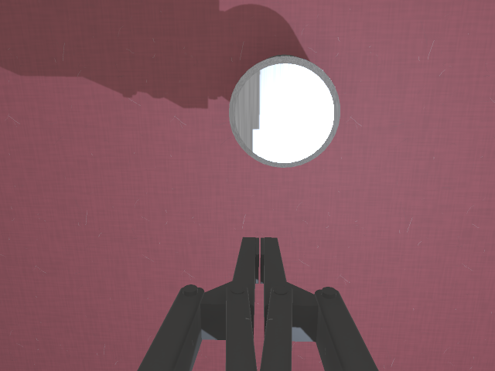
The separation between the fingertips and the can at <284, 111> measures 3.9in.
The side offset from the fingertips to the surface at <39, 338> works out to 9.5in to the left.
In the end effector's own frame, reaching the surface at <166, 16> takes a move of 3.1in to the left, 4.3in up and 8.3in forward.
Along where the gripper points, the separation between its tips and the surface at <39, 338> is 8.6in.
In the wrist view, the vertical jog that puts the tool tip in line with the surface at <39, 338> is 8.7in down.
